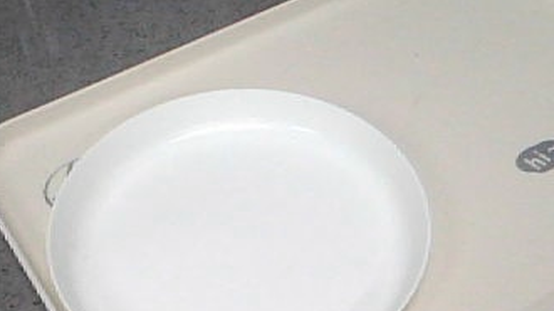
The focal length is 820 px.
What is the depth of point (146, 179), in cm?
43.7
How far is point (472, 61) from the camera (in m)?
0.493
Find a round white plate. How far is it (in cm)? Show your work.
Pixel: (239, 236)
Edges: (49, 238), (428, 238)
Size in the image = 428 - 49 = 379 px
Actual size ≈ 18.1 cm
Depth = focal length * actual size / size in the image = 820 * 18.1 / 379 = 39.2 cm
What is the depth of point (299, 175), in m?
0.434
